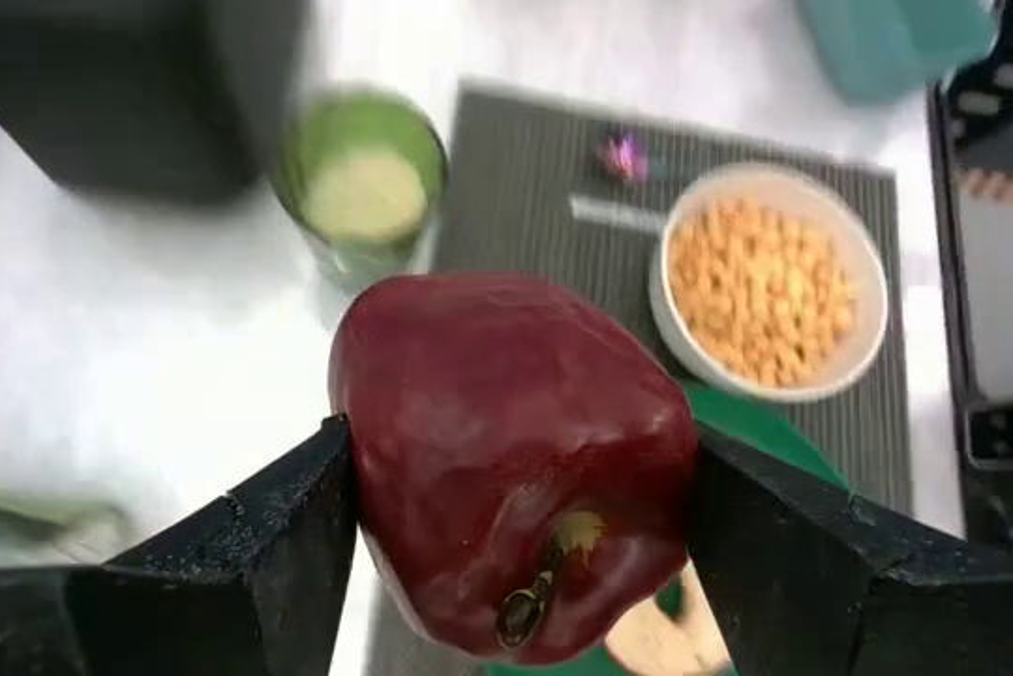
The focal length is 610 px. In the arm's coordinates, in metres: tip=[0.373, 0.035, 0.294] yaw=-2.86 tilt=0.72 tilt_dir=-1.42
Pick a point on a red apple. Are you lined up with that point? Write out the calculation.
Red apple: at (514, 460)
Going straight down, the gripper lands at: (519, 449)
Gap right in the picture ≈ -0.006 m
Gap up in the picture ≈ -0.007 m
Picture right, in the arm's axes = (cos(yaw), sin(yaw)) = (cos(-2.86), sin(-2.86)) = (-0.961, -0.278)
Picture up, in the arm's axes = (-sin(yaw), cos(yaw)) = (0.278, -0.961)
Move = gap right * picture right + gap up * picture up = -0.006 * (-0.961, -0.278) + (-0.007) * (0.278, -0.961) = (0.004, 0.008) m
Goal = tip + move = (0.373, 0.035) + (0.004, 0.008) = (0.377, 0.043) m
Distance to move = sqrt(0.004^2 + 0.008^2) = 0.009 m
Lined up (within 0.02 m)? 0.009 < 0.02, so yes
